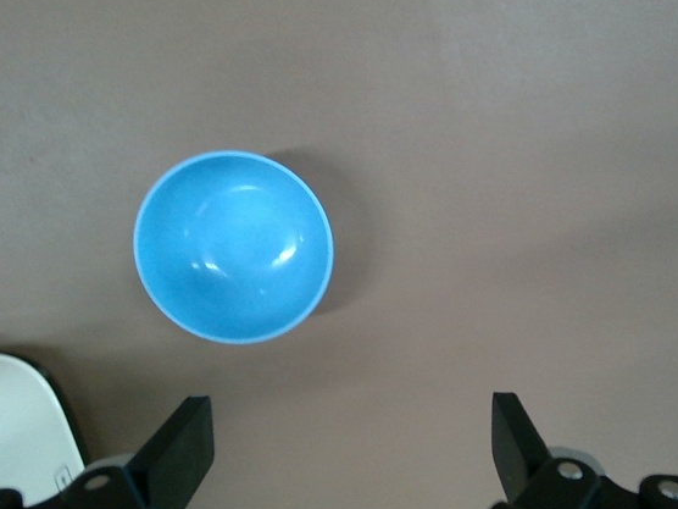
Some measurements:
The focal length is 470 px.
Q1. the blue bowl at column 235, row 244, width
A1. Roughly 13.6 cm

